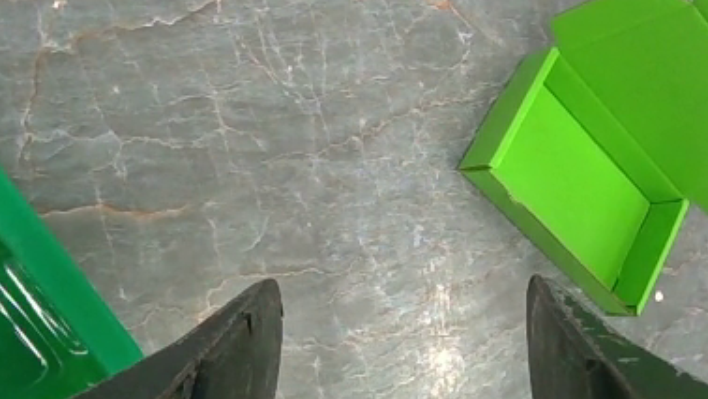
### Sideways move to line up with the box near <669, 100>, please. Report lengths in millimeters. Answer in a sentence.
Relative to the jaws, the side-to-side position of the box near <669, 100> is 130 mm right.

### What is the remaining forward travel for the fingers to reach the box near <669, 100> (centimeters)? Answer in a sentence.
The approach-axis offset between the TCP and the box near <669, 100> is 19.1 cm.

